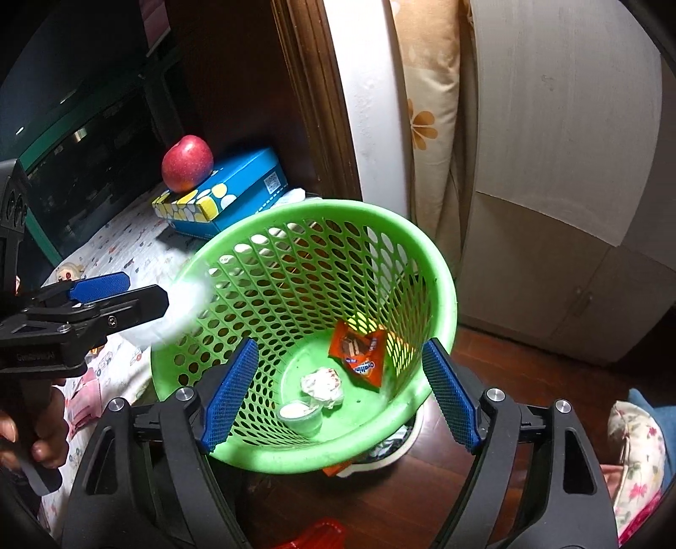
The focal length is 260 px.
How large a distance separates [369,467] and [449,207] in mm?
716

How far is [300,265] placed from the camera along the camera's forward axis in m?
0.34

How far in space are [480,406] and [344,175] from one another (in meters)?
0.40

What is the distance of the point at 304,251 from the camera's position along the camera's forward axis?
327 millimetres

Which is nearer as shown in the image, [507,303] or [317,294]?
[317,294]

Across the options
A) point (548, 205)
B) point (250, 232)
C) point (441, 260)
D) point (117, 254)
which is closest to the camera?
point (441, 260)

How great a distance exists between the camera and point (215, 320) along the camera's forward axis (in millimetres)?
287

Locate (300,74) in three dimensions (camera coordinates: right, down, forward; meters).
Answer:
(-0.053, -0.262, 0.269)

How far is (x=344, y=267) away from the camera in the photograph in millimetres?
340

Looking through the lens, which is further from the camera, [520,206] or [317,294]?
[520,206]

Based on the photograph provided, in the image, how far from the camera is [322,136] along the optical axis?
0.34 m

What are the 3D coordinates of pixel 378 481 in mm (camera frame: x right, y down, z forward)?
(105, 579, 544)

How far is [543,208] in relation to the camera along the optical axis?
38.6 centimetres

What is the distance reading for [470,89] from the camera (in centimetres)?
44.6

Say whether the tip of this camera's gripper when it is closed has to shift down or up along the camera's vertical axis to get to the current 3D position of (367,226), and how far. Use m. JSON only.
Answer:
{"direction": "up", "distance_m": 0.085}

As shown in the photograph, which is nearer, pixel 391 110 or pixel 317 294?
pixel 317 294

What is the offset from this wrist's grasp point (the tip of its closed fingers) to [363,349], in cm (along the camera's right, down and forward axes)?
(3.4, 7.6, 24.4)

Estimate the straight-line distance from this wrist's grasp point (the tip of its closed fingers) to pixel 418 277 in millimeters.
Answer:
126

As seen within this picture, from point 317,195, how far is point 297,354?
0.27 m

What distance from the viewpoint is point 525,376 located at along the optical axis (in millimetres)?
643

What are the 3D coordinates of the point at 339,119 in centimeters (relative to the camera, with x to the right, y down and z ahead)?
(-0.2, -23.3, 34.7)

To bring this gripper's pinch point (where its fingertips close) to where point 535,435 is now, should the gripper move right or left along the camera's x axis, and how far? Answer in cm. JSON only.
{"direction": "right", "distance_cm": 6.4}

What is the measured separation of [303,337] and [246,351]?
0.33 m

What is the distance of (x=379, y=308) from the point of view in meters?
0.34

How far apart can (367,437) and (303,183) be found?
1.230 ft

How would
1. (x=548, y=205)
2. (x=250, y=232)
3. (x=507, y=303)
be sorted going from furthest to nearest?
(x=507, y=303), (x=548, y=205), (x=250, y=232)

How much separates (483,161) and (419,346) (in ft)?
1.31
